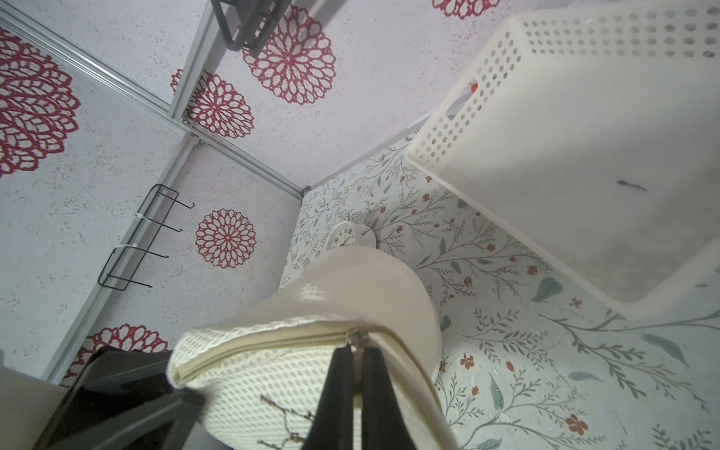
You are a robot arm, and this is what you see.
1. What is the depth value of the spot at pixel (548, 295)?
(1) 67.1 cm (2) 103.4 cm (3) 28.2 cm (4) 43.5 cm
(3)
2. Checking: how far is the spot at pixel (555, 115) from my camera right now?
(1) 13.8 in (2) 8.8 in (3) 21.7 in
(1)
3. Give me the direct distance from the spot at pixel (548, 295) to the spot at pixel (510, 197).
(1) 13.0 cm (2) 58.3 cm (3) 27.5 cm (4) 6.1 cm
(1)
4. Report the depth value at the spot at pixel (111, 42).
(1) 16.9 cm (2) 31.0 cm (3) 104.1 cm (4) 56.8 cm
(4)
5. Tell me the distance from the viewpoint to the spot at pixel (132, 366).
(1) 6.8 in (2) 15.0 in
(1)
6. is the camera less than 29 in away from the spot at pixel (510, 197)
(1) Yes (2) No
(1)
